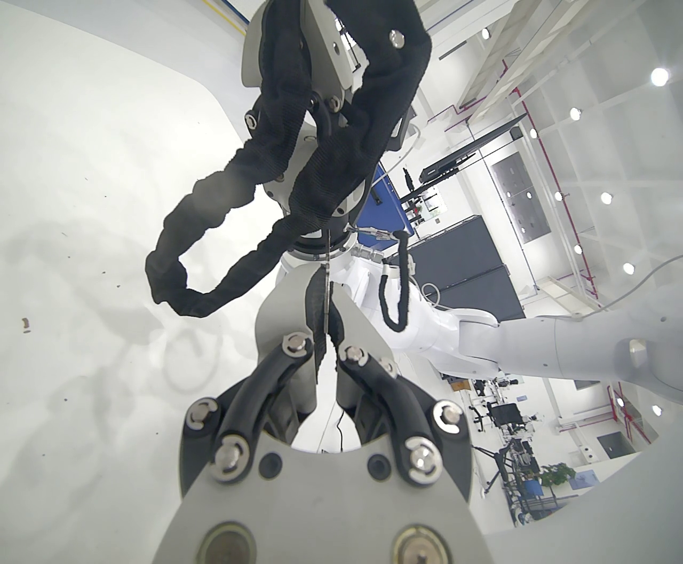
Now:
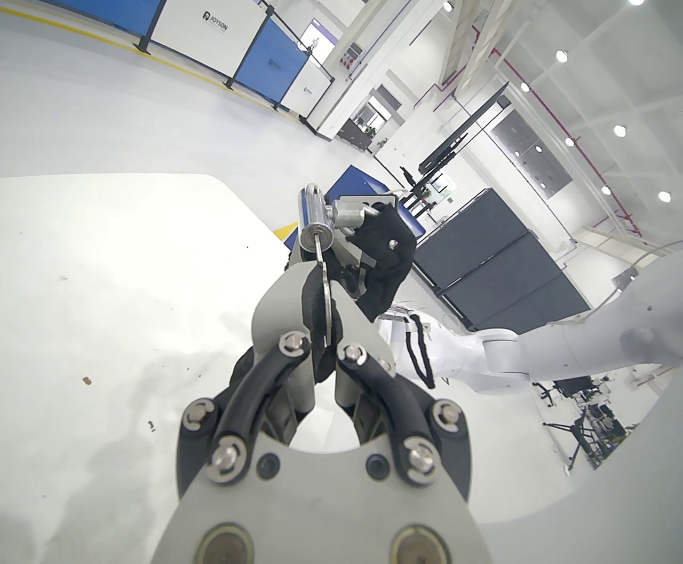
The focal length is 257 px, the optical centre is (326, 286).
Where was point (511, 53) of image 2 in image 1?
[531, 97]
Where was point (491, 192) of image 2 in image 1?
[479, 219]
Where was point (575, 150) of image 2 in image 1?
[561, 205]
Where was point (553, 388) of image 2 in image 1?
[486, 415]
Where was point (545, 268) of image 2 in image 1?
[507, 304]
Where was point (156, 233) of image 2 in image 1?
[118, 108]
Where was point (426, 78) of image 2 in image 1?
[446, 97]
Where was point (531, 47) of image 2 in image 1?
[550, 96]
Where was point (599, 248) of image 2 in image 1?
[557, 299]
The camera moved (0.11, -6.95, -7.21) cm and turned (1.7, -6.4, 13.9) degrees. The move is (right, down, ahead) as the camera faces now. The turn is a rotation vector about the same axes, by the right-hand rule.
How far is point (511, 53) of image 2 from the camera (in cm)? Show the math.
Match in image 1: (531, 97)
Lens distortion: too large to triangulate
Depth by eye: about 441.6 cm
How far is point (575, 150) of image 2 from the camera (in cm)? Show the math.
Match in image 1: (561, 205)
Lens distortion: too large to triangulate
Depth by eye: about 467.6 cm
